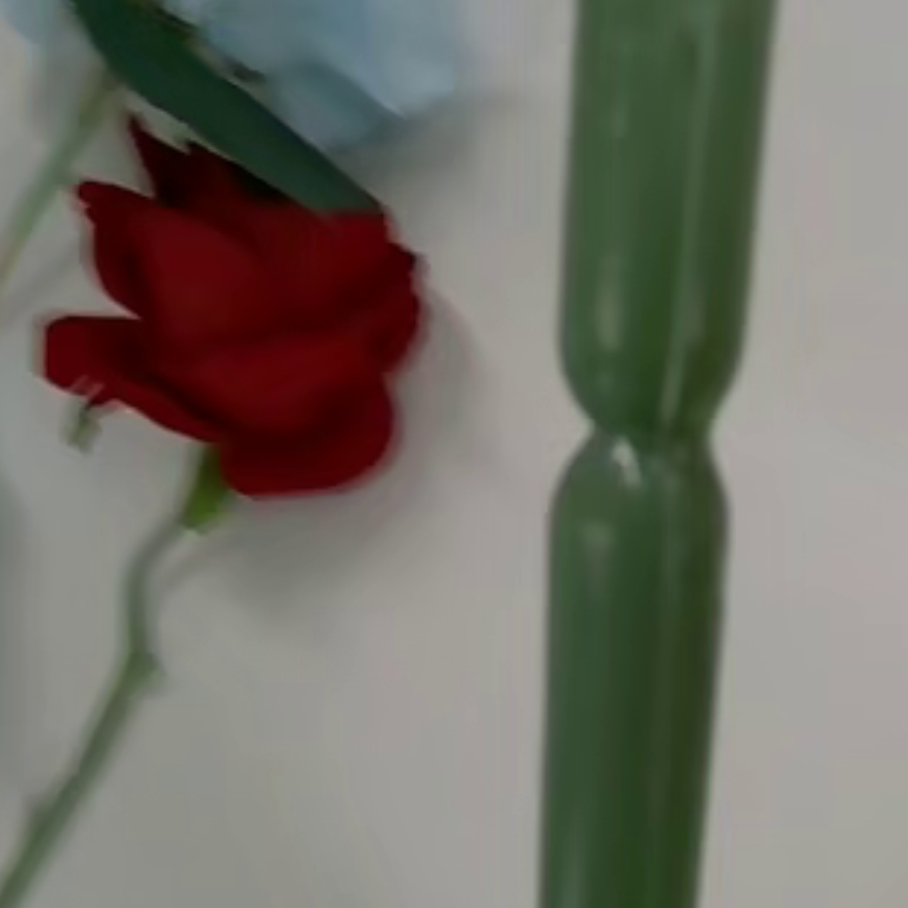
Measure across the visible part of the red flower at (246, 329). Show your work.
Real size ≈ 7.1 cm
Endpoints: (102, 277), (385, 381)
Size in the image = √((385 − 102)² + (381 − 277)²) = 302 px
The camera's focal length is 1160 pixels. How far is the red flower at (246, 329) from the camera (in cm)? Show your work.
Depth = focal length × real size ÷ size in the image = 1160 × 7.1 ÷ 302 = 27.3 cm
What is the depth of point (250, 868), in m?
0.308
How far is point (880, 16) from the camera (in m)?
0.274
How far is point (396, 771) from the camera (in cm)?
29.6
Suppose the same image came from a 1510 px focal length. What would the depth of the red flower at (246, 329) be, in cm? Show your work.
Depth = focal length × real size ÷ size in the image = 1510 × 7.1 ÷ 302 = 35.5 cm
